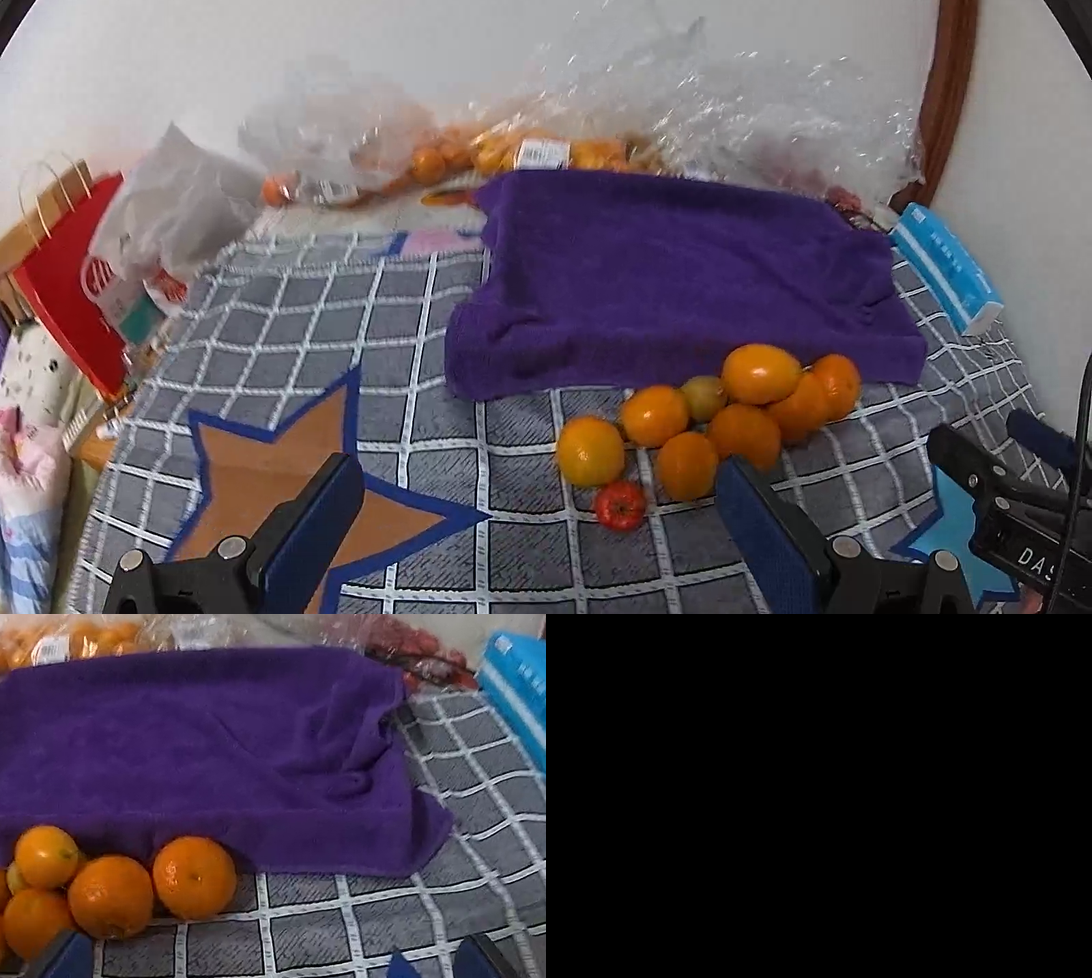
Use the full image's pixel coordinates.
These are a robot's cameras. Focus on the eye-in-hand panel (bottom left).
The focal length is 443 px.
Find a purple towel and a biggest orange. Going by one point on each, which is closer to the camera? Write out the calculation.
Purple towel: pixel (178, 753), depth ≈ 30.9 cm
Biggest orange: pixel (194, 875), depth ≈ 20.5 cm
Comparison: 20.5 < 30.9
Closer to the camera: biggest orange
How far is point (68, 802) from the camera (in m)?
0.274
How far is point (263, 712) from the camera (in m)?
0.345
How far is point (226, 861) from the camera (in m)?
0.214
